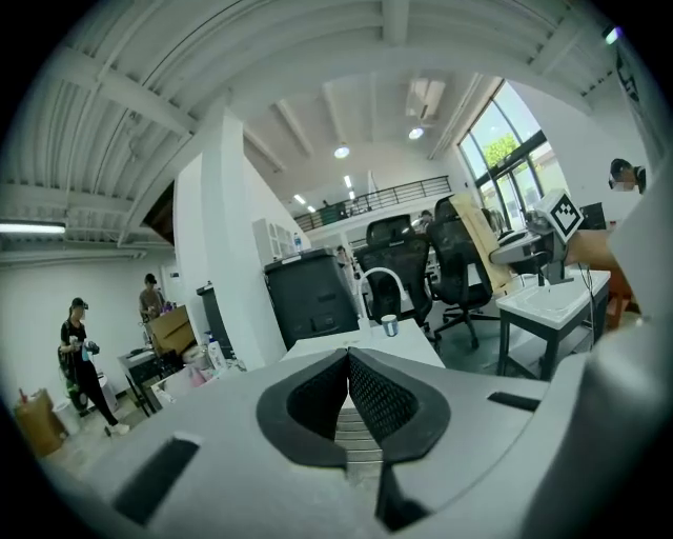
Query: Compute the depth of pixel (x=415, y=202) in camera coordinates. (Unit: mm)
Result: Approx. 5682 mm
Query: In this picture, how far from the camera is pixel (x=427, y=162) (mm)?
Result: Approx. 5289 mm
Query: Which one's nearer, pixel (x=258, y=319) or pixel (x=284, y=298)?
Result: Pixel (x=258, y=319)
